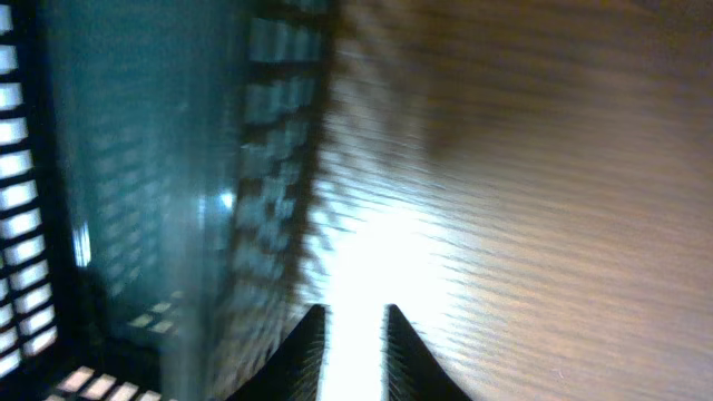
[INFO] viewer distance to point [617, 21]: 10.2 centimeters
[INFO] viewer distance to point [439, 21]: 11.0 centimeters
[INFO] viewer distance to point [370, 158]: 12.9 centimeters
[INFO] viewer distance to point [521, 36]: 10.7 centimeters
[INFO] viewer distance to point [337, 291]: 15.1 centimeters
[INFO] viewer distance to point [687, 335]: 12.9 centimeters
